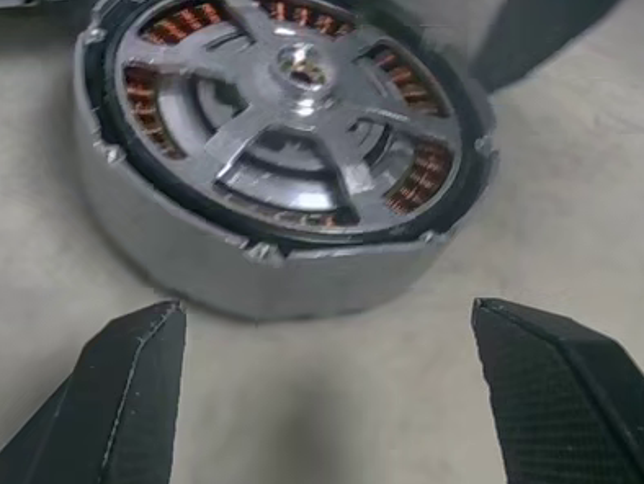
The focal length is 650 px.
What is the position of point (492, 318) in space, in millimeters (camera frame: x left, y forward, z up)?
(-26, 102, -12)

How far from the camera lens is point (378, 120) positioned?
152mm

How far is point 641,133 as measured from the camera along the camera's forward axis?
0.755 feet

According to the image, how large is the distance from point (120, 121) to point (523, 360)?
0.289ft

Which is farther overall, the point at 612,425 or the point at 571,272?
the point at 571,272

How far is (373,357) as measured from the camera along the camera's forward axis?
0.145 meters

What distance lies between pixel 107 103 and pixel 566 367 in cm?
10.0

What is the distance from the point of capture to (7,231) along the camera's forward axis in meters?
0.132

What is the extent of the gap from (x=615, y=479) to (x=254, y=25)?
0.414 ft

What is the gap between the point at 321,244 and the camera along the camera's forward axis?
12.6 centimetres

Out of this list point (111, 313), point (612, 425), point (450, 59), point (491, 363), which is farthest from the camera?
point (450, 59)

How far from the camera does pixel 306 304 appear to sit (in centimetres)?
13.4

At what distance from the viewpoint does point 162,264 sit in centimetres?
12.9

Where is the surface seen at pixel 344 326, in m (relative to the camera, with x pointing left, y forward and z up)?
(-0.005, 0.148, -0.019)

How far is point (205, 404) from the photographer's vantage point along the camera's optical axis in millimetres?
125

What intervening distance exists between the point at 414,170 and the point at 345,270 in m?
0.032

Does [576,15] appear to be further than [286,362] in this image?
Yes
